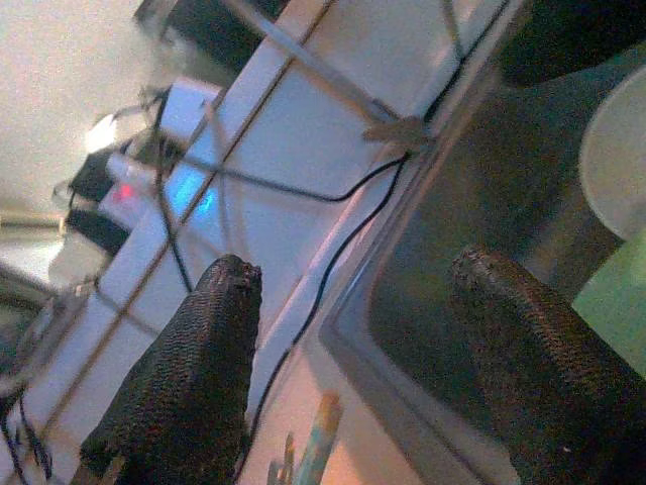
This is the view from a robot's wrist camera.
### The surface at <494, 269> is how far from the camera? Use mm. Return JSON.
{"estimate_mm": 88}

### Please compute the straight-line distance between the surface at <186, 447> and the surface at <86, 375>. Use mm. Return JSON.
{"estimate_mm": 497}

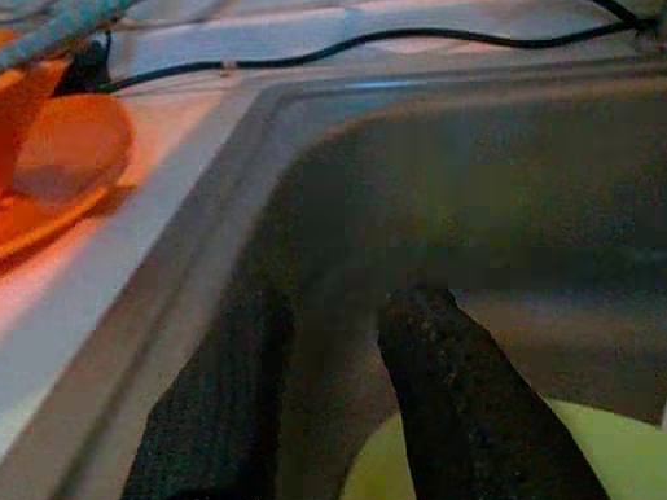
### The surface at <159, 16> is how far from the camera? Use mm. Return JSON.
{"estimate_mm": 399}

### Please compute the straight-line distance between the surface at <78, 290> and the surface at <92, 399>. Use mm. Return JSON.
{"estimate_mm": 61}

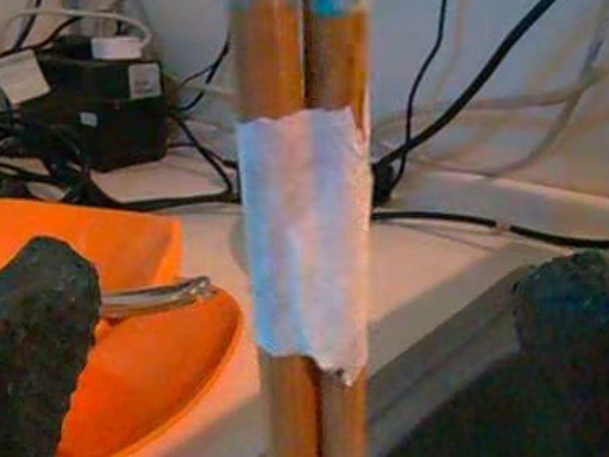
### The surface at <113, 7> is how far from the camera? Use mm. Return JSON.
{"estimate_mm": 781}

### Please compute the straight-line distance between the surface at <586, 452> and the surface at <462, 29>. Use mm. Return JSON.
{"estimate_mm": 448}

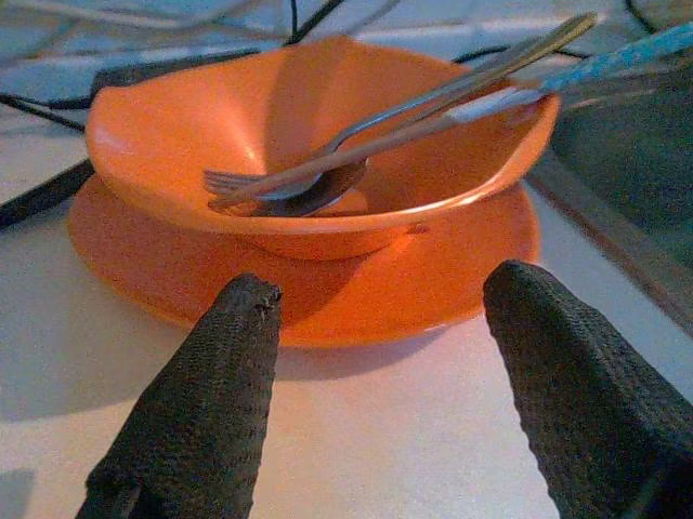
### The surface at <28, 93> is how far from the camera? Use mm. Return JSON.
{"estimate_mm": 337}

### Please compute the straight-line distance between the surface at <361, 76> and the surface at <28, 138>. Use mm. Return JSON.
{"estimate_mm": 252}

